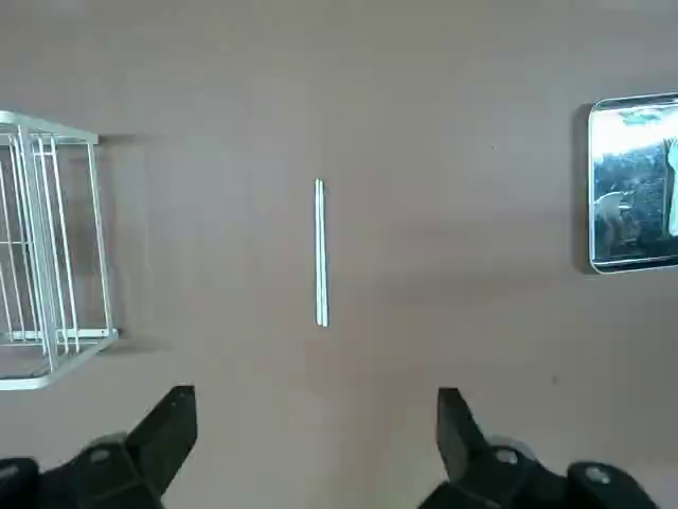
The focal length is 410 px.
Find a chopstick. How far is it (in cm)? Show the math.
Position in the image: (320, 253)
Opposite edges: (320, 178), (322, 326)
Size in pixels = sqrt((322 - 320)^2 + (326 - 178)^2) = 148 px
Real size: about 23.1 cm
Depth = focal length * real size / size in pixels = 410 * 23.1 / 148 = 64.0 cm
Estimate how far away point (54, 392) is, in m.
0.67
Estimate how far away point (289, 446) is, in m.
0.69
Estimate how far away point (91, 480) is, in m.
0.09
